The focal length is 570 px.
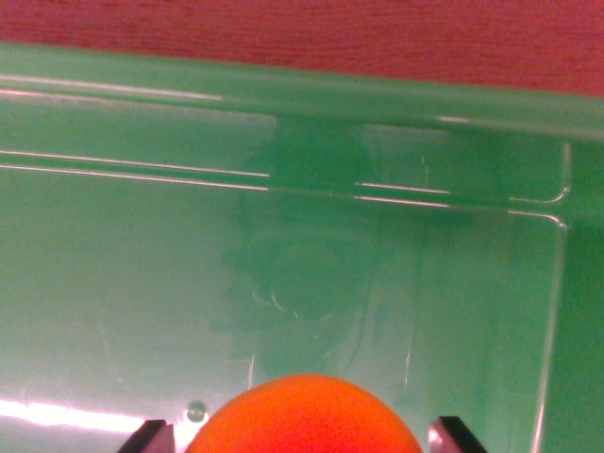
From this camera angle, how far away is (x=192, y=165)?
281mm

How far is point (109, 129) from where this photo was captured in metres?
0.279

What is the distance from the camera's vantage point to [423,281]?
286mm

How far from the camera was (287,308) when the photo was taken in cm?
28.8

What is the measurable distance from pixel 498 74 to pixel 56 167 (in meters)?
0.218

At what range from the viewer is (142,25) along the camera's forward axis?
10.94 inches

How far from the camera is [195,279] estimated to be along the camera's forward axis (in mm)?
287

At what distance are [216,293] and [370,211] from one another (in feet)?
0.283

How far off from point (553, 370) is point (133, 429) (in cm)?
21.1

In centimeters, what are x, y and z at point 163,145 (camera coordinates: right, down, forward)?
(-6.9, -4.2, 28.0)

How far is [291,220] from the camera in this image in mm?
284

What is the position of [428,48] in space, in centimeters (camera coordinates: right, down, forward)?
(5.9, -8.9, 27.9)

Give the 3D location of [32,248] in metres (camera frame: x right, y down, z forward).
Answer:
(-0.134, 0.008, 0.285)

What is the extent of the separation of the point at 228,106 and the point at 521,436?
0.768ft

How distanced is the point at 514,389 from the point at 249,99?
21.6 cm

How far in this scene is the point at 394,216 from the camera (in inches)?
11.14

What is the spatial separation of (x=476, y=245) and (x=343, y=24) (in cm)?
12.5

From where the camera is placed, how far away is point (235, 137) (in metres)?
0.280
